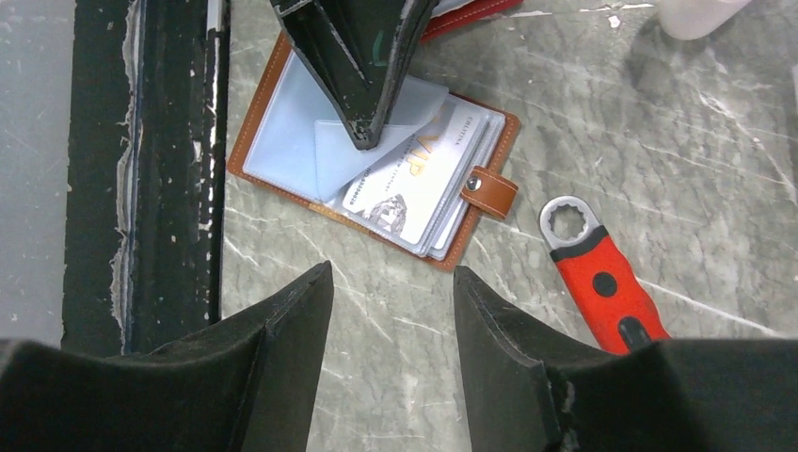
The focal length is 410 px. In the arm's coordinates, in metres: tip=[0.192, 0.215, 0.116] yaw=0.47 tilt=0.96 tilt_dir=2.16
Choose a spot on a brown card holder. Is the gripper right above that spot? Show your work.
Brown card holder: at (488, 192)
Going straight down, the gripper lands at: (426, 267)
Error right in the image ~ 0.038 m
Error up in the image ~ 0.044 m
Image right, in the arm's axes = (cos(yaw), sin(yaw)) = (cos(0.47), sin(0.47)) = (0.892, 0.453)
Image up, in the arm's axes = (-sin(yaw), cos(yaw)) = (-0.453, 0.892)
Move = error right * image right + error up * image up = 0.038 * (0.892, 0.453) + 0.044 * (-0.453, 0.892) = (0.014, 0.056) m
New position = tip + move = (0.192, 0.215) + (0.014, 0.056) = (0.206, 0.271) m
Length of the move = sqrt(0.014**2 + 0.056**2) = 0.058 m
Lined up (within 0.02 m)? 0.058 >= 0.02, so no
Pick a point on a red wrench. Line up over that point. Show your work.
Red wrench: at (616, 306)
Going straight down, the gripper lands at: (426, 267)
Error right in the image ~ 0.106 m
Error up in the image ~ -0.020 m
Image right, in the arm's axes = (cos(yaw), sin(yaw)) = (cos(0.47), sin(0.47)) = (0.892, 0.453)
Image up, in the arm's axes = (-sin(yaw), cos(yaw)) = (-0.453, 0.892)
Move = error right * image right + error up * image up = 0.106 * (0.892, 0.453) + (-0.020) * (-0.453, 0.892) = (0.104, 0.030) m
New position = tip + move = (0.192, 0.215) + (0.104, 0.030) = (0.296, 0.245) m
Length of the move = sqrt(0.104**2 + 0.030**2) = 0.108 m
Lined up before moving (within 0.02 m)? 0.108 >= 0.02, so no
